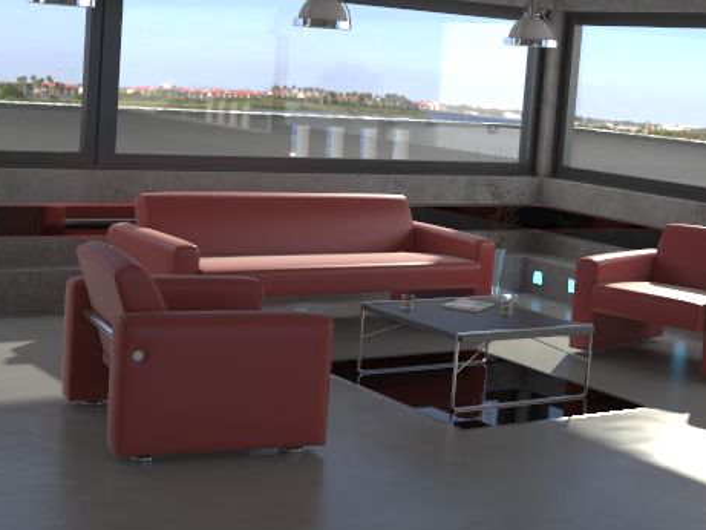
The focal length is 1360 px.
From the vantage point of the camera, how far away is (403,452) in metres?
6.65

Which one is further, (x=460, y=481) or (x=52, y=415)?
(x=52, y=415)

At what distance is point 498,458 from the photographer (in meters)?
6.66

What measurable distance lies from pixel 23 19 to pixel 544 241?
508 cm

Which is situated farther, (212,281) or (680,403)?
(680,403)

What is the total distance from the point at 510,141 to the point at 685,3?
6.89ft

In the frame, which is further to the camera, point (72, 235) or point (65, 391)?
point (72, 235)

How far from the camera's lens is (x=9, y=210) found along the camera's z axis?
948 cm

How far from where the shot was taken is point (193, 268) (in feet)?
27.9

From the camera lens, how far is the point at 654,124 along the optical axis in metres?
11.3

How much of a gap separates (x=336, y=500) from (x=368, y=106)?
581cm

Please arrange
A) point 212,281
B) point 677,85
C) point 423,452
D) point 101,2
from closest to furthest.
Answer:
point 423,452
point 212,281
point 101,2
point 677,85

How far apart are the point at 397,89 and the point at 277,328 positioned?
17.6 feet

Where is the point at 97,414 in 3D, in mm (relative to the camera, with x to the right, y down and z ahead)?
(-1300, 757, 6948)

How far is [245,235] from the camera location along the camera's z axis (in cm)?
955

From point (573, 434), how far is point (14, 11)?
4928 millimetres

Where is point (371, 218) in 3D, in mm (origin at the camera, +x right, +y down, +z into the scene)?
(138, -352, 10173)

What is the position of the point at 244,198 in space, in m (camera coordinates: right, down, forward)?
(-0.77, -0.47, 9.64)

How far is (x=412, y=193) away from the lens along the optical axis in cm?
1141

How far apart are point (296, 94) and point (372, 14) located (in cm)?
97

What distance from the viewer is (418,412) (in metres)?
7.44

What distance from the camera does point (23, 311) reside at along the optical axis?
9.32 meters

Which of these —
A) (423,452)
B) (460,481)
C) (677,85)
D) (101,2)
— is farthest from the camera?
(677,85)
